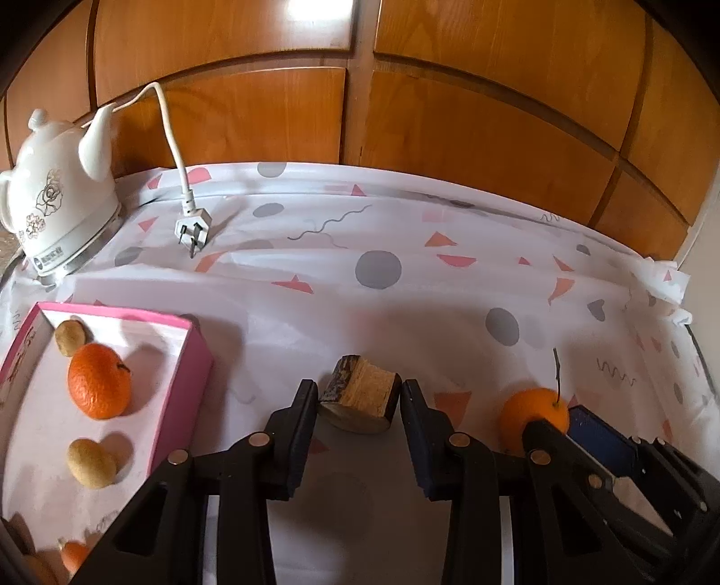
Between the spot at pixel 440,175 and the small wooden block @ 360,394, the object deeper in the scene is the spot at pixel 440,175.
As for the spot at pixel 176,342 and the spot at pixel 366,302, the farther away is the spot at pixel 366,302.
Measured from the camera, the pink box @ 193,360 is 11.0 cm away.
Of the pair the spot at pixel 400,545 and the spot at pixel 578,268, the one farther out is the spot at pixel 578,268.
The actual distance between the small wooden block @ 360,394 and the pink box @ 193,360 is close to 7.7 cm.
